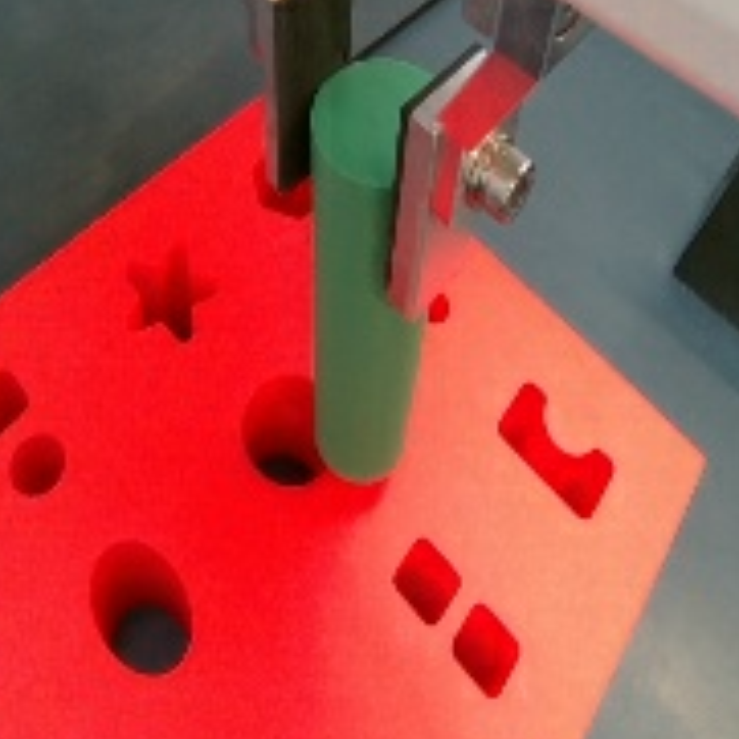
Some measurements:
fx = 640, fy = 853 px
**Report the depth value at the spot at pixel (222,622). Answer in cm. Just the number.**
20.2

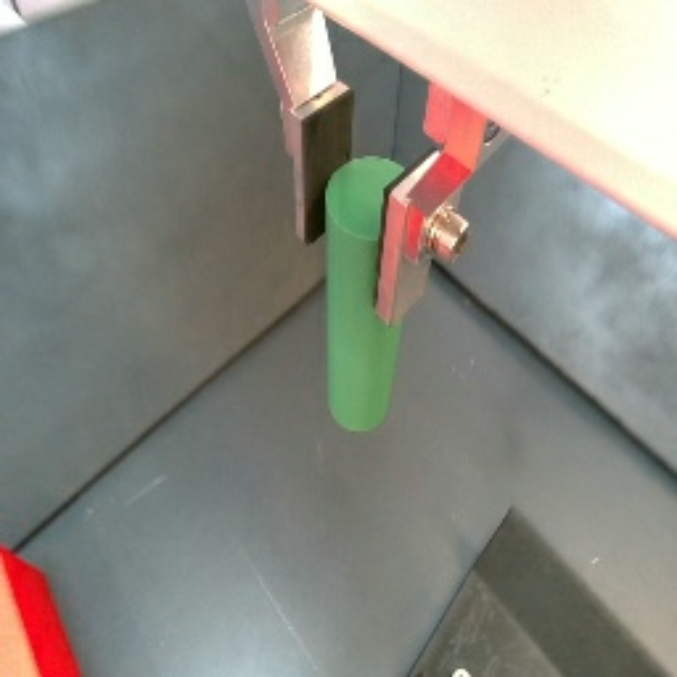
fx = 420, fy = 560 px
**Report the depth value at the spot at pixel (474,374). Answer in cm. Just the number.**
34.1

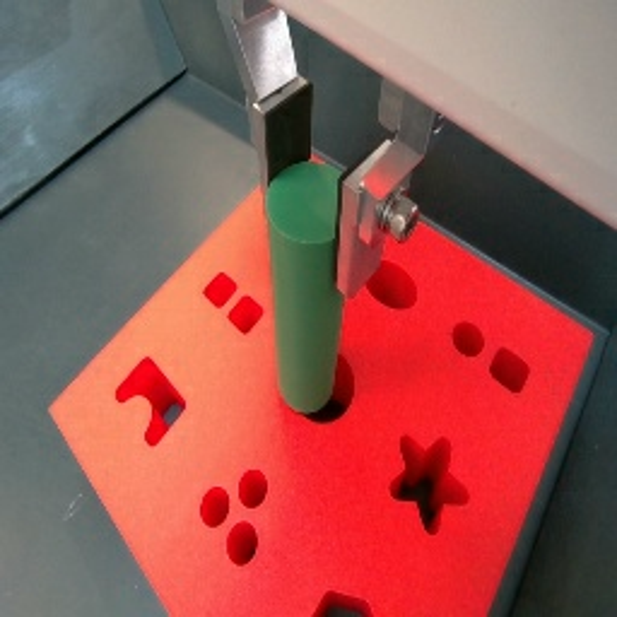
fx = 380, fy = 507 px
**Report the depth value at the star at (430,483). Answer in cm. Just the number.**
22.1

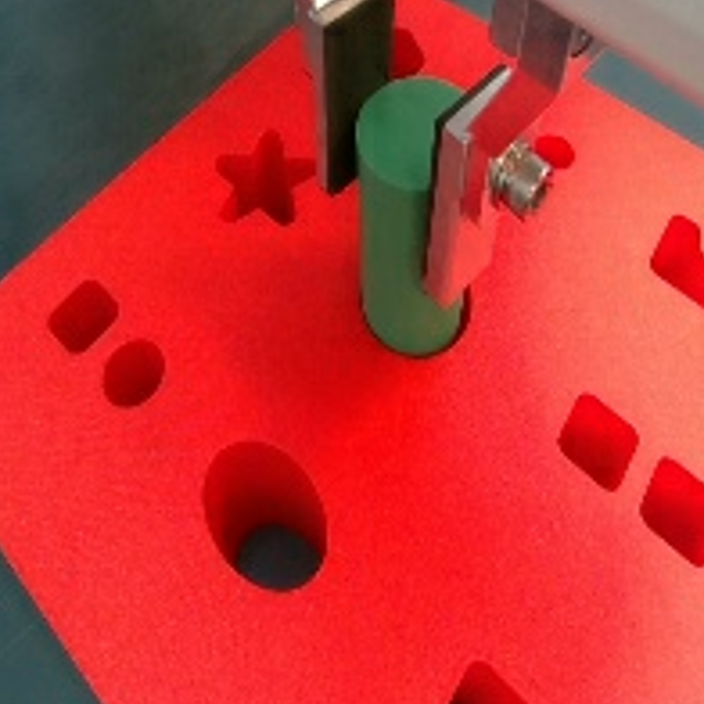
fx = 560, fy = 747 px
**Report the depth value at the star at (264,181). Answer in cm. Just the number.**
21.9

